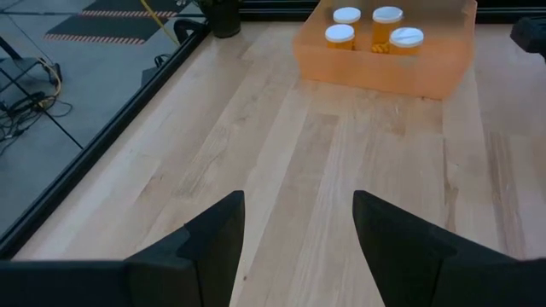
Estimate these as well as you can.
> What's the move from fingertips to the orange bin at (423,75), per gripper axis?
Right by 19.5 cm, up by 3.0 cm, forward by 30.1 cm.
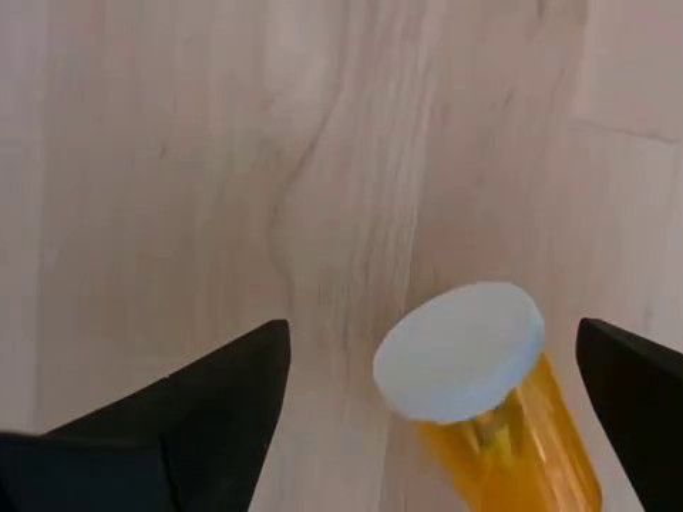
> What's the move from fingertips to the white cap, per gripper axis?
Right by 0.7 cm, down by 0.5 cm, forward by 0.0 cm.
